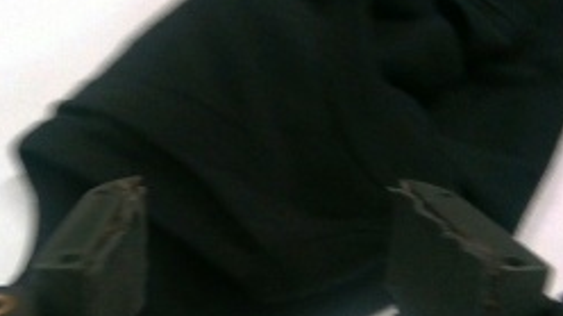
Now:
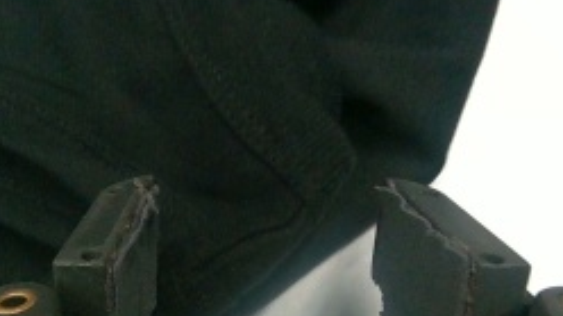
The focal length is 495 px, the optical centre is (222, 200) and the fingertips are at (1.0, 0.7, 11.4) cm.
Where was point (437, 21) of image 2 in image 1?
[514, 137]
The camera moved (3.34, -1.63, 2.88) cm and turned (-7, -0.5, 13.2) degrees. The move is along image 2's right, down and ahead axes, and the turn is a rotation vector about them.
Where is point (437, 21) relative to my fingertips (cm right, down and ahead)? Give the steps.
In image 1: (514, 137)
Lens distortion: small
Corrected for the turn = (514, 137) rotated by (7, 0.5, -13.2) degrees = (499, 5)
Disparity in x = 499 - 437 = 62 px
Pixels from centre = 499 - 222 = 277 px
Depth = (focal length × move right - pixels from centre × move ahead) / disparity = (495 × 3.34 - 277 × 2.88) / 62 = (1653.3 - 797.76) / 62 = 855.54 / 62 = 13.8 cm
Right of the camera = (x - centre x) × depth / focal length = (437 - 222) × 13.8 / 495 = 6.0 cm
Down from the camera = (y - centre y) × depth / focal length = (21 - 200) × 13.8 / 495 = -5.0 cm
From the fingertips = (right, down, depth) - fingertips = (6.0, -5.0, 13.8) - (1.0, 0.7, 11.4) = (5.0, -5.7, 2.4) cm
Would closing now pinch that exact spot? no
